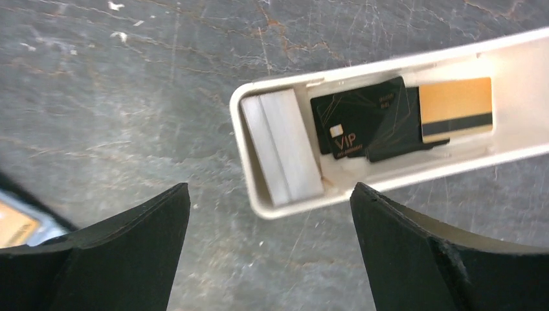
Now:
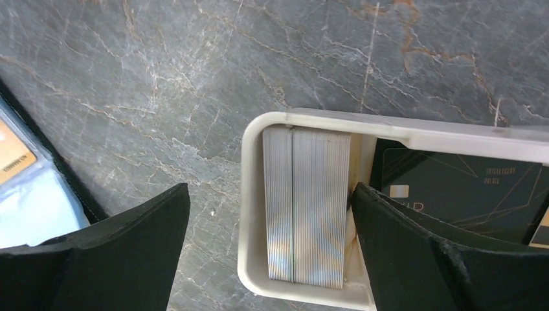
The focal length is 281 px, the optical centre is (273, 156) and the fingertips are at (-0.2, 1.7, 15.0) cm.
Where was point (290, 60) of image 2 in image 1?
[217, 75]
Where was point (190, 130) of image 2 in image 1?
[160, 145]
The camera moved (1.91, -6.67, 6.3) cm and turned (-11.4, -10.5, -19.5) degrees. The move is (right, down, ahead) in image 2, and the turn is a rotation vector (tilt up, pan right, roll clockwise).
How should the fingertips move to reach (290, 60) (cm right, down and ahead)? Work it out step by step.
Match in image 1: (217, 75)
Lens distortion: small
Without the rotation = (217, 75) rotated by (11.4, 10.5, 19.5) degrees = (308, 5)
Disparity in y = 5 − 60 = -55 px
Pixels from centre = 5 − 156 = -151 px
Depth = (focal length × move down − pixels from centre × move ahead) ÷ disparity = (281 × (-6.67) − (-151) × 6.3) ÷ (-55) = (-1874.27 − (-951.3)) ÷ (-55) = -922.97 ÷ (-55) = 16.8 cm
Right of the camera = (x − centre x) × depth ÷ focal length = (290 − 273) × 16.8 ÷ 281 = 1.0 cm
Down from the camera = (y − centre y) × depth ÷ focal length = (60 − 156) × 16.8 ÷ 281 = -5.7 cm
Offset = (right, down, depth) − fingertips = (1.0, -5.7, 16.8) − (-0.2, 1.7, 15.0) = (1.2, -7.4, 1.8) cm
Is that point where the fingertips would close? no
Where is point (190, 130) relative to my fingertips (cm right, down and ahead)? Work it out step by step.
Match in image 1: (160, 145)
Lens distortion: small
Without the rotation = (160, 145) rotated by (11.4, 10.5, 19.5) degrees = (232, 62)
Disparity in y = 62 − 130 = -68 px
Pixels from centre = 62 − 156 = -94 px
Depth = (focal length × move down − pixels from centre × move ahead) ÷ disparity = (281 × (-6.67) − (-94) × 6.3) ÷ (-68) = (-1874.27 − (-592.2)) ÷ (-68) = -1282.07 ÷ (-68) = 18.9 cm
Right of the camera = (x − centre x) × depth ÷ focal length = (190 − 273) × 18.9 ÷ 281 = -5.6 cm
Down from the camera = (y − centre y) × depth ÷ focal length = (130 − 156) × 18.9 ÷ 281 = -1.7 cm
Offset = (right, down, depth) − fingertips = (-5.6, -1.7, 18.9) − (-0.2, 1.7, 15.0) = (-5.4, -3.4, 3.9) cm
Is that point where the fingertips would close? no
